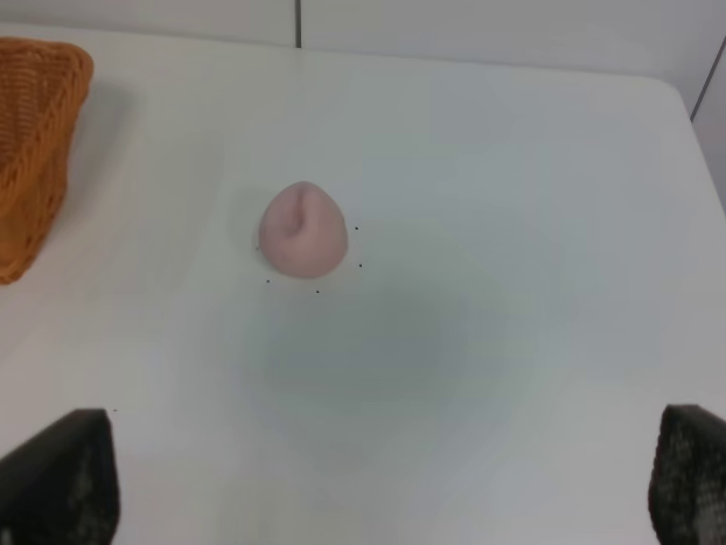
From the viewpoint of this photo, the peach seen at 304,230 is 0.478 m away.
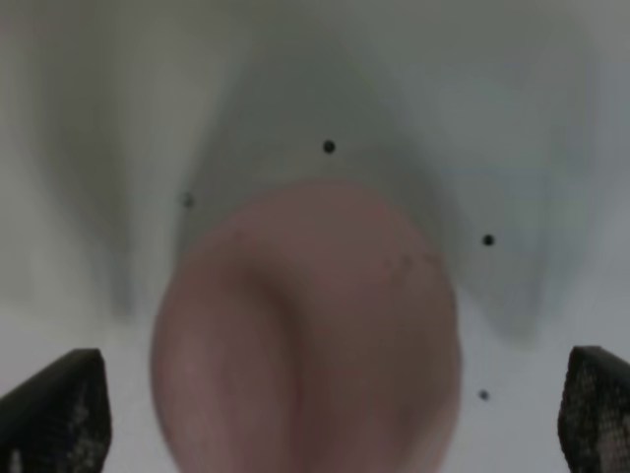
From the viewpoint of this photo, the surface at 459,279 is 0.137 m away.
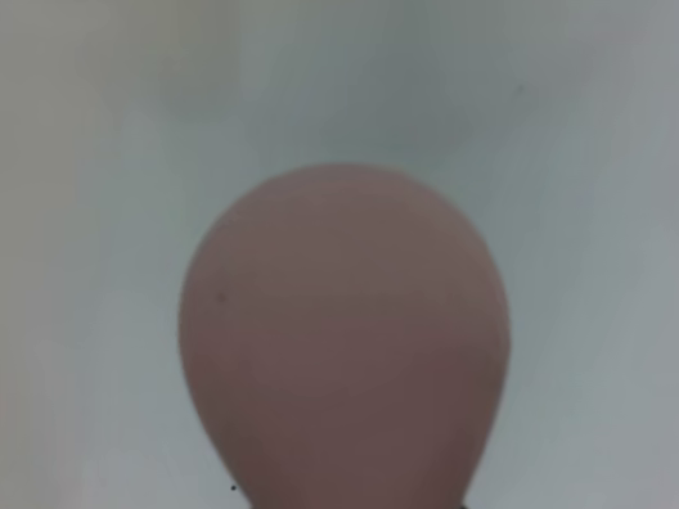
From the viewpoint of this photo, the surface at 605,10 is 0.286 m away.
